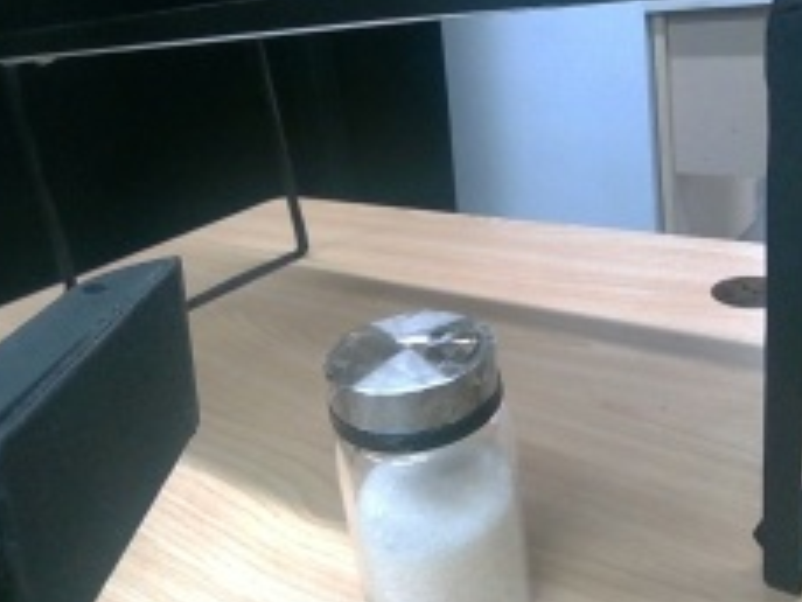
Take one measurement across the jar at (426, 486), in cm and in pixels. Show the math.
Real span: about 6.9 cm
Edge pixels: (346, 498), (516, 473)
Apparent span = sqrt((516 - 346)^2 + (498 - 473)^2) = 172 px
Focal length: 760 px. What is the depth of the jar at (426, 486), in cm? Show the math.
Depth = focal length * real span / apparent span = 760 * 6.9 / 172 = 30.5 cm
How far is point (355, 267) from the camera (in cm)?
81.1
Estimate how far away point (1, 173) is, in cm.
127.7
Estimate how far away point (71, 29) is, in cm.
52.8
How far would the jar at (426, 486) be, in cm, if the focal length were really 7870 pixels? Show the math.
Depth = focal length * real span / apparent span = 7870 * 6.9 / 172 = 315.7 cm
